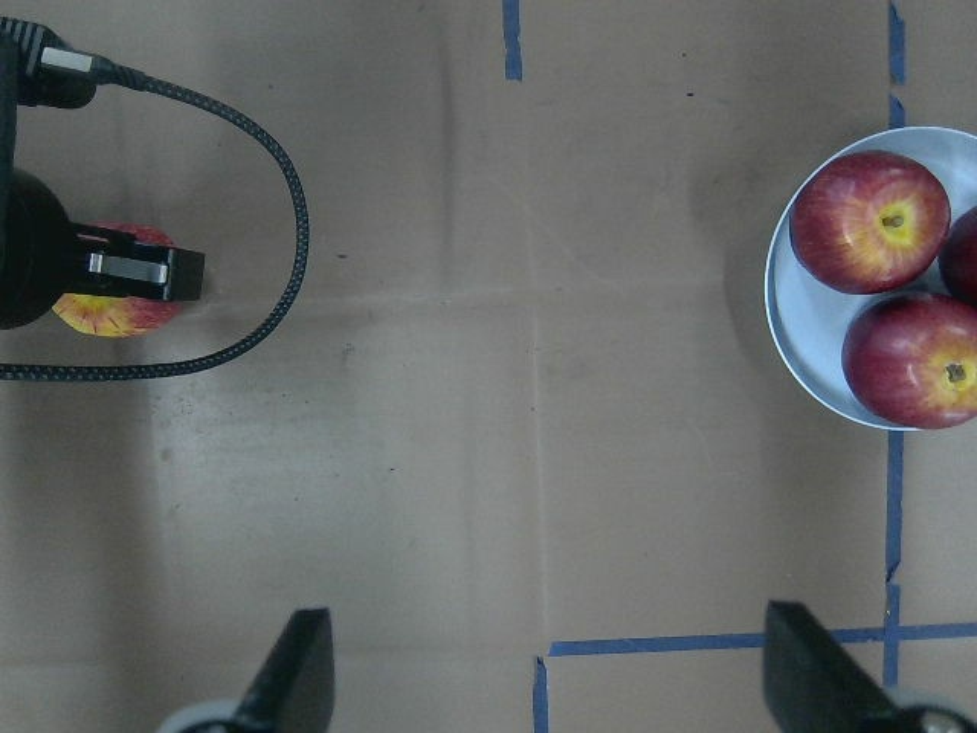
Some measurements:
If the end effector should aim straight at the streaky pink-red apple at pixel 870,220, what in-plane move is needed, in mm? Answer in JSON. Count left and down as positive.
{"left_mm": -185, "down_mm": -113}
How far does the hand need to go straight ahead to be even with the streaky pink-red apple at pixel 870,220, in mm? Answer in JSON.
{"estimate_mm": 226}
